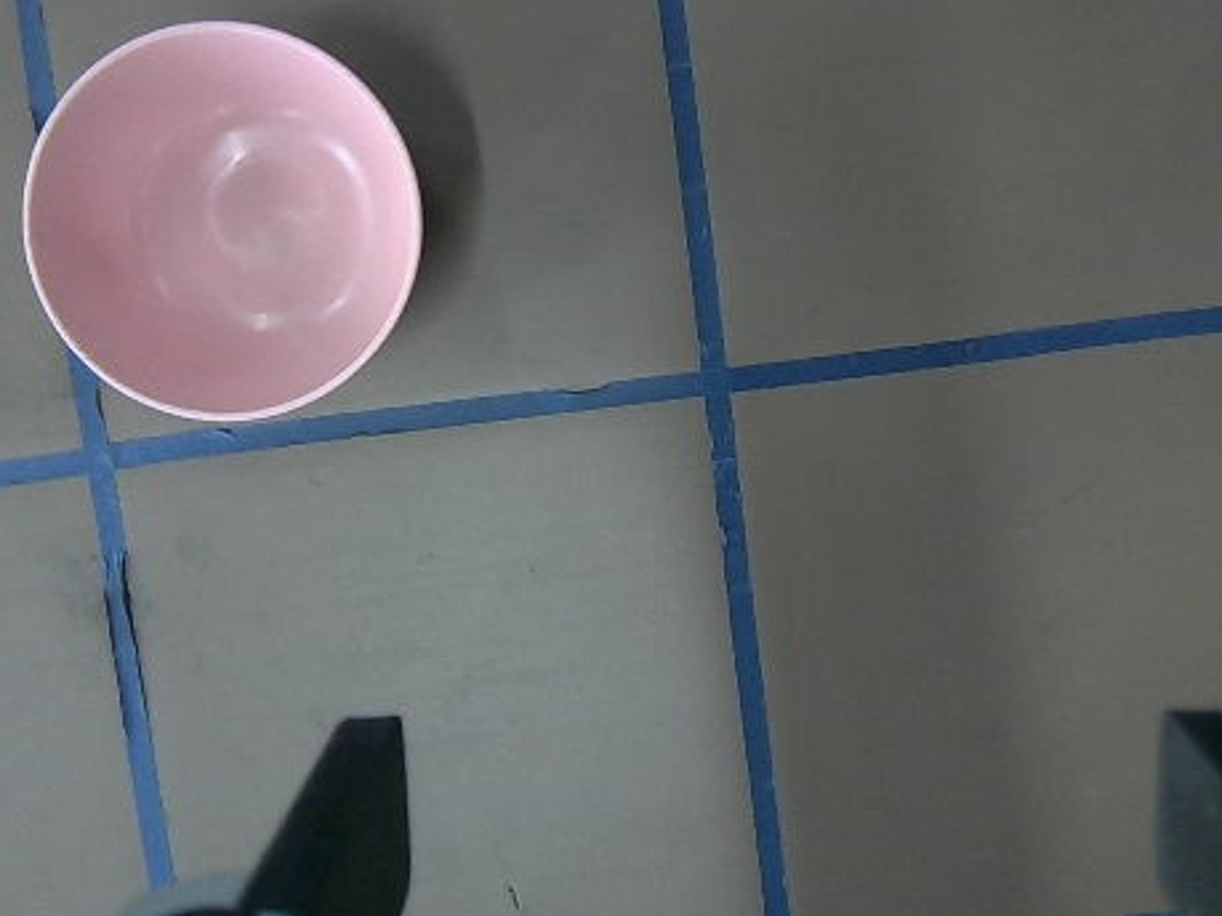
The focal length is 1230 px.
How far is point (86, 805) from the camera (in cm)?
48.4
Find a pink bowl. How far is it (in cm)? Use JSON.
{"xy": [224, 209], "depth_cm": 46.1}
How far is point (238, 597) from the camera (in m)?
0.479
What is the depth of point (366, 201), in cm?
45.7
